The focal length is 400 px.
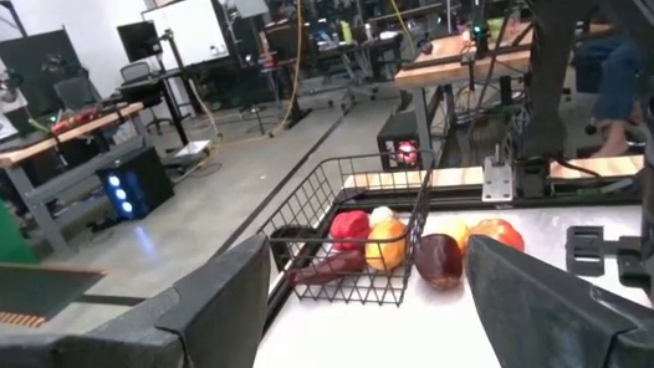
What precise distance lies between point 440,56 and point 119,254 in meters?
2.370

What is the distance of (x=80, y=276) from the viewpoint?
2556mm

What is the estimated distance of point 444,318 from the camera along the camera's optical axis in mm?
507

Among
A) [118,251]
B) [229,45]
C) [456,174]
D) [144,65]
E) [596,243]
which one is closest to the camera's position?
[596,243]

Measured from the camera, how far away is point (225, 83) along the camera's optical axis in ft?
16.139

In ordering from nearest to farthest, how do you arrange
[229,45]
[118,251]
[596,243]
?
[596,243] → [118,251] → [229,45]

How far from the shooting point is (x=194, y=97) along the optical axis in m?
5.063

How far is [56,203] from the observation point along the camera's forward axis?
3088 millimetres

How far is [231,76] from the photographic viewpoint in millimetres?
4850

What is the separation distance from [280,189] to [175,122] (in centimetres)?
203.6

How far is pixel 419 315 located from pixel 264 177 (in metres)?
2.899

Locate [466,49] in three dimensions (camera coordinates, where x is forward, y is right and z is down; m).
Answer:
(2.041, 0.713, -0.688)

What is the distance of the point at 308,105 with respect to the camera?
16.361ft

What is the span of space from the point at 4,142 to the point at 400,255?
332.3 cm

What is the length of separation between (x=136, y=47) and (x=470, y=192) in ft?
11.664

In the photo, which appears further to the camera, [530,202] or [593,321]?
[530,202]

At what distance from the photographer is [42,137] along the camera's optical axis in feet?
9.029

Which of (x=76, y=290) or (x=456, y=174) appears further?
(x=76, y=290)

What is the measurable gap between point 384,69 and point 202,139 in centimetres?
223.8

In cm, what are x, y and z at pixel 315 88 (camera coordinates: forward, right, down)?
(497.4, -14.5, -117.2)

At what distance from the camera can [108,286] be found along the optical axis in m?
2.365

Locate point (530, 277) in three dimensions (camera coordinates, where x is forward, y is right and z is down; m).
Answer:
(0.078, 0.040, 0.018)

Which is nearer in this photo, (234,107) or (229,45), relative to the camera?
(229,45)
